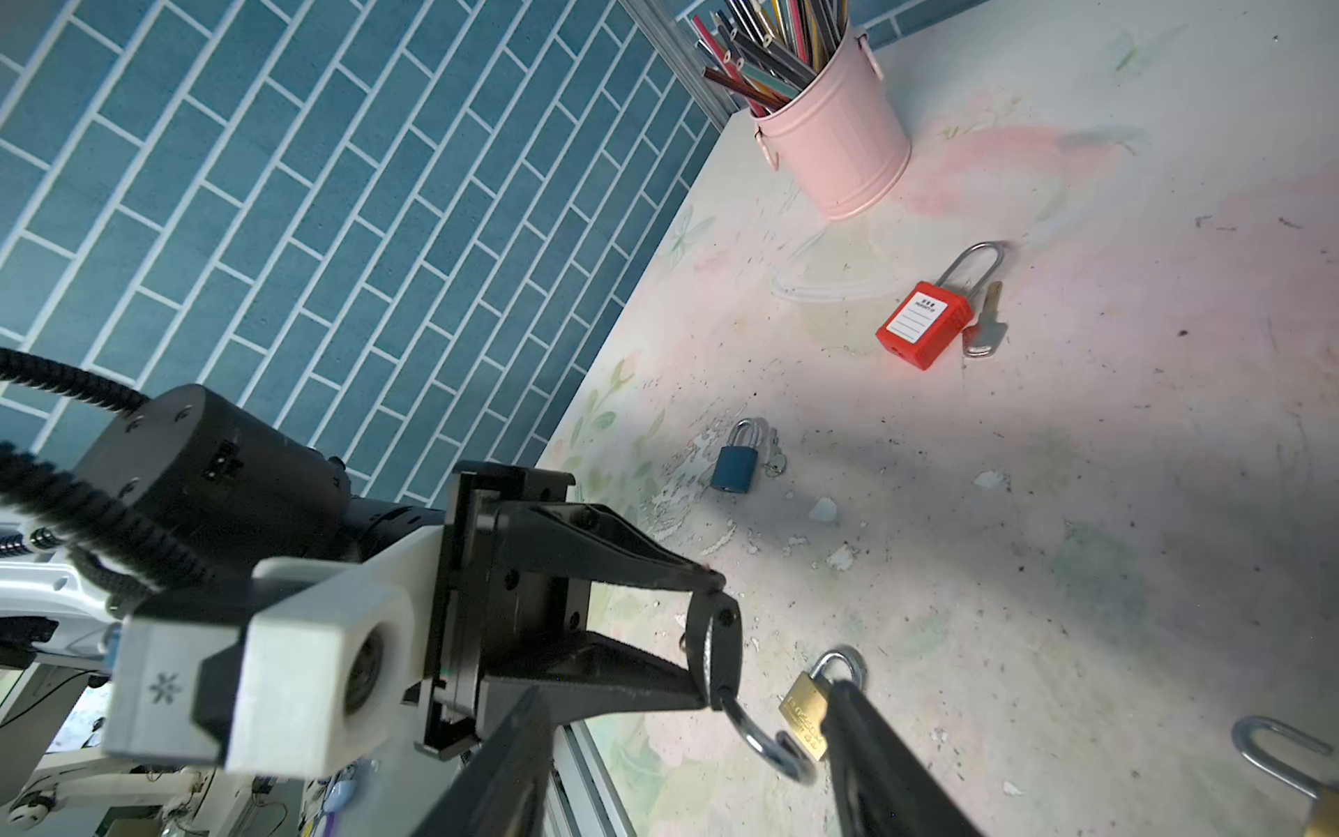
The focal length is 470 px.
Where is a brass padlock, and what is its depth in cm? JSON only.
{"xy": [806, 699], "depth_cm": 27.4}
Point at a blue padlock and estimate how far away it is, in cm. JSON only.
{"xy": [732, 478], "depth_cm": 38.8}
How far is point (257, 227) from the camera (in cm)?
53.8
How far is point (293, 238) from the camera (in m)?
0.56
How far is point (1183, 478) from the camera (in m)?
0.21
